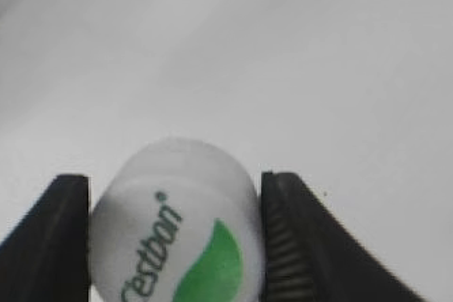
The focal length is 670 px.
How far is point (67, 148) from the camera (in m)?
0.309
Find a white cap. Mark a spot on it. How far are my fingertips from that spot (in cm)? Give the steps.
Where the fingertips would meet: pixel (177, 223), depth ≈ 12.1 cm
White cap: pixel (176, 231), depth ≈ 10.6 cm
Forward = object depth − fingertip depth = 10.6 − 12.1 = -1.5 cm
Right of the fingertips ≈ 0.0 cm
Down from the fingertips ≈ -0.2 cm
Distance = √(forward² + right² + down²) = √((-1.5)² + 0.0² + (-0.2)²) = 1.5 cm
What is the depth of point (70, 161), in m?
0.309
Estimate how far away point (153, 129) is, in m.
0.309
